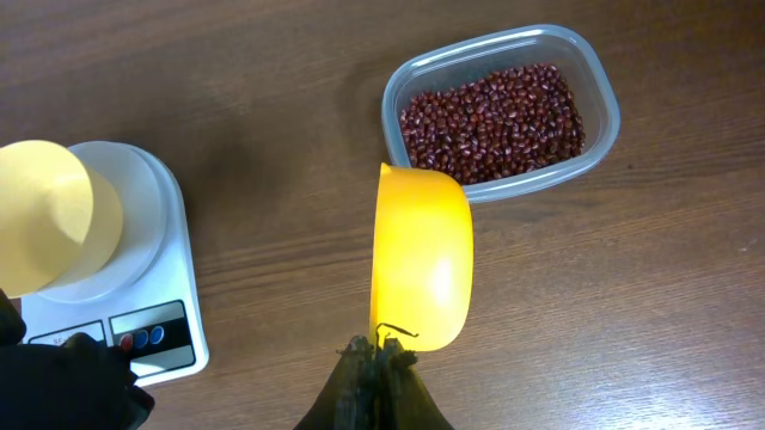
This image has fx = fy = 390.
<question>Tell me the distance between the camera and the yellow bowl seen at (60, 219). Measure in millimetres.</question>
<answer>329</answer>
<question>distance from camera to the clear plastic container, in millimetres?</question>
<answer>300</answer>
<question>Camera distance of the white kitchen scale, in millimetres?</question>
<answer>326</answer>
